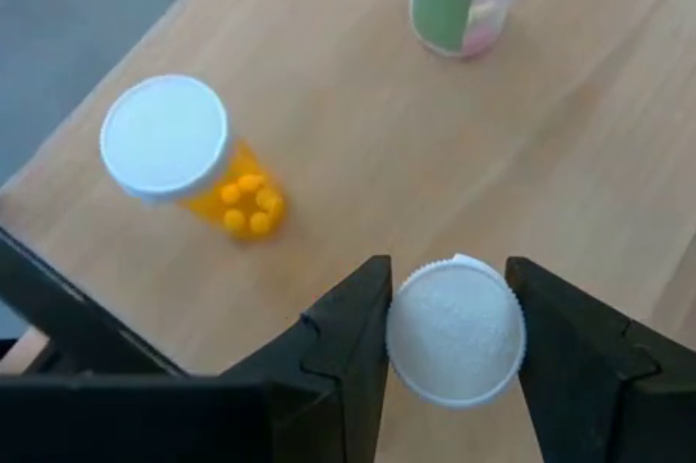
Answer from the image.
Which side of the photo, top or bottom, should a crop start from so that the orange bottle at (174, 152) disappears before the white-capped bottle at (455, 331)?
Top

In pixel coordinates where y counts downward from the top row, which of the white-capped bottle at (455, 331) or the orange bottle at (174, 152) has the smaller y value?
The orange bottle

Suppose a bug flipped the camera feed horizontally. Would the orange bottle at (174, 152) then show up to the left or right of the white-capped bottle at (455, 331)?
Right

Is it untrue that the orange bottle at (174, 152) is not left of the white-capped bottle at (455, 331)?
Yes

